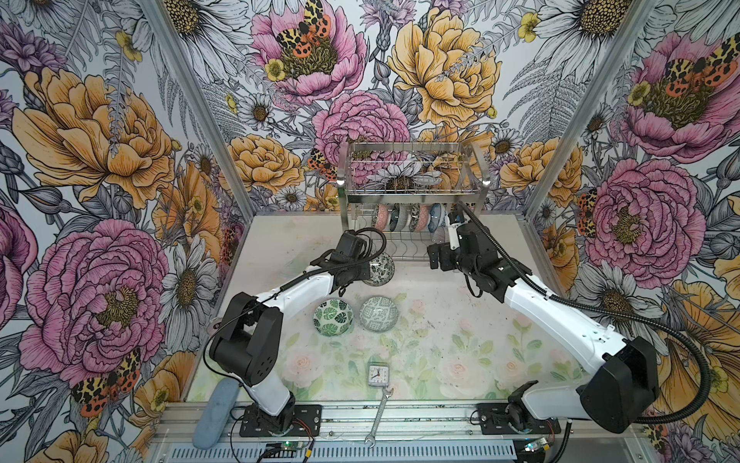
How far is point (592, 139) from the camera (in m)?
0.923
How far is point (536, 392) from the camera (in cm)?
62.7
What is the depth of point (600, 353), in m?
0.429
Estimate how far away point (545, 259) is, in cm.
115.5
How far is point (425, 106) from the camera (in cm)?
93.1
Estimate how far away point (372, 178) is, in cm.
113.2
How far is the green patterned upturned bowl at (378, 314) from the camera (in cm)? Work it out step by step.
Real span: about 11.5 cm
Endpoints: (378, 295), (378, 333)
Span in pixels = 333 - 295 = 38 px
Focal length: about 290 px
Depth = focal length * real span / span in pixels = 290 * 11.5 / 38 = 87.8 cm
